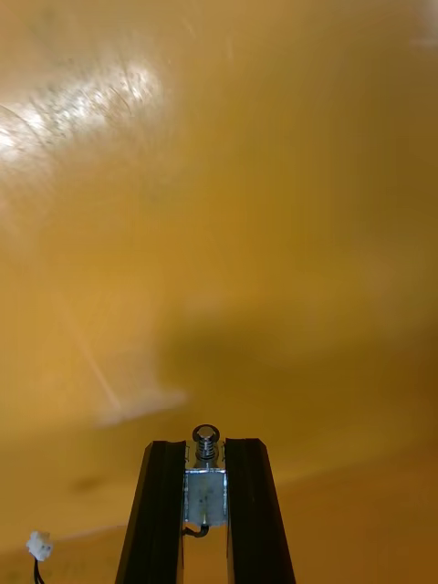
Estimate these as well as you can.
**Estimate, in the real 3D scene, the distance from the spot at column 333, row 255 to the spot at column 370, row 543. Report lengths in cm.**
9 cm

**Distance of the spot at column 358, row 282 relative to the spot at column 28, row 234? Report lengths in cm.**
9 cm

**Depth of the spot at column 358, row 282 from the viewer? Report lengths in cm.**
10 cm

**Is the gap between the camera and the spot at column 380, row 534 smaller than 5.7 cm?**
no

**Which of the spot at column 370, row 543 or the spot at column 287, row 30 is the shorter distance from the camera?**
the spot at column 287, row 30

